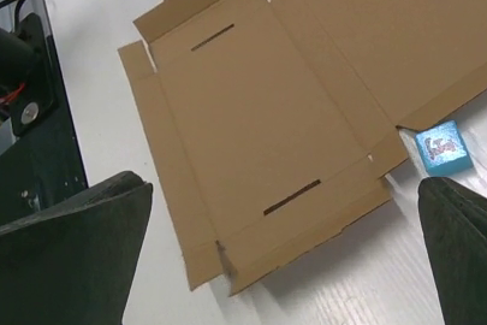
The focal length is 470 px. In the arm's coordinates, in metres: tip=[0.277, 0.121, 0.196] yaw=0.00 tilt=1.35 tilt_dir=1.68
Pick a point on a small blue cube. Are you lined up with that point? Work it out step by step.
Small blue cube: at (441, 146)
Going straight down, the gripper lands at: (418, 272)
Error right in the image ~ 0.028 m
Error up in the image ~ 0.075 m
Image right, in the arm's axes = (cos(yaw), sin(yaw)) = (cos(0.00), sin(0.00)) = (1.000, 0.000)
Image up, in the arm's axes = (-sin(yaw), cos(yaw)) = (0.000, 1.000)
Move = error right * image right + error up * image up = 0.028 * (1.000, 0.000) + 0.075 * (0.000, 1.000) = (0.028, 0.075) m
New position = tip + move = (0.277, 0.121) + (0.028, 0.075) = (0.305, 0.196) m
Distance to move = sqrt(0.028**2 + 0.075**2) = 0.080 m
Lined up (within 0.02 m)? 0.080 >= 0.02, so no
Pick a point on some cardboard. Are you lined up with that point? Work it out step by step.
Cardboard: at (275, 92)
Going straight down, the gripper lands at: (418, 272)
Error right in the image ~ -0.103 m
Error up in the image ~ 0.157 m
Image right, in the arm's axes = (cos(yaw), sin(yaw)) = (cos(0.00), sin(0.00)) = (1.000, 0.000)
Image up, in the arm's axes = (-sin(yaw), cos(yaw)) = (0.000, 1.000)
Move = error right * image right + error up * image up = -0.103 * (1.000, 0.000) + 0.157 * (0.000, 1.000) = (-0.103, 0.157) m
New position = tip + move = (0.277, 0.121) + (-0.103, 0.157) = (0.174, 0.278) m
Distance to move = sqrt((-0.103)**2 + 0.157**2) = 0.188 m
Lined up (within 0.02 m)? 0.188 >= 0.02, so no
